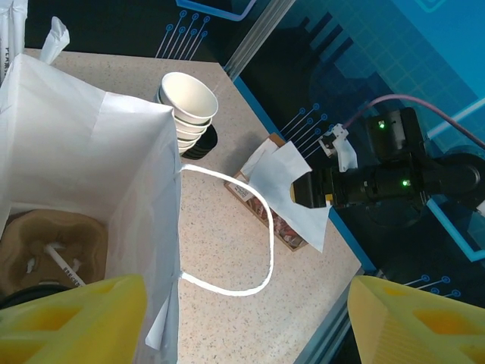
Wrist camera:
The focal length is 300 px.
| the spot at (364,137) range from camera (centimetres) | 74.6 |
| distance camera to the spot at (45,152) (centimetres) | 26.4 |
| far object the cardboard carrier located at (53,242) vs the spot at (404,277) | spot at (404,277) |
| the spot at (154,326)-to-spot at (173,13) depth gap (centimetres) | 47.6 |
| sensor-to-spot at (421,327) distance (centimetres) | 6.1 |
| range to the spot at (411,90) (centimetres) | 65.9 |
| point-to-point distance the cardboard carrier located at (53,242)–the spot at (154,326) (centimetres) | 28.3 |
